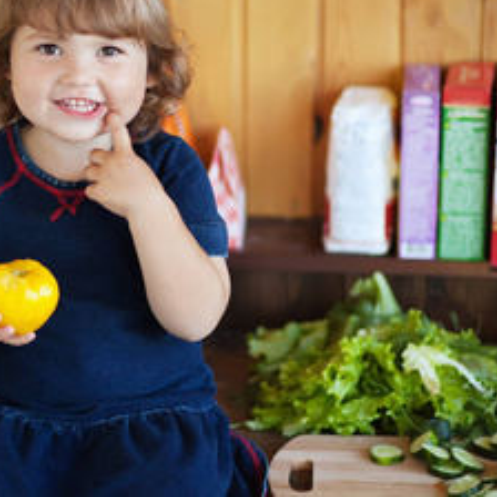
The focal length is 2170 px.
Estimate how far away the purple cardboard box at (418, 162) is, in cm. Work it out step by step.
Opposite edges: (423, 64), (417, 259)
True size ≈ 18.9 cm
Size in pixels = sqrt((423 - 417)^2 + (259 - 64)^2) = 195 px
Distance from the camera = focal length * true size / size in pixels = 2170 * 18.9 / 195 = 210.3 cm
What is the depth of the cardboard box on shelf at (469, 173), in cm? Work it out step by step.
Opposite edges: (469, 61), (461, 261)
True size ≈ 19.3 cm
Size in pixels = sqrt((469 - 461)^2 + (261 - 61)^2) = 200 px
Distance from the camera = focal length * true size / size in pixels = 2170 * 19.3 / 200 = 209.4 cm
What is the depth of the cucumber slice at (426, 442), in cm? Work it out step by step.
Opposite edges: (409, 451), (437, 437)
True size ≈ 2.8 cm
Size in pixels = sqrt((437 - 409)^2 + (451 - 437)^2) = 31 px
Distance from the camera = focal length * true size / size in pixels = 2170 * 2.8 / 31 = 196.0 cm
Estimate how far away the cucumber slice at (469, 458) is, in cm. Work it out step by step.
Opposite edges: (452, 445), (481, 472)
True size ≈ 3.4 cm
Size in pixels = sqrt((481 - 452)^2 + (472 - 445)^2) = 40 px
Distance from the camera = focal length * true size / size in pixels = 2170 * 3.4 / 40 = 184.4 cm
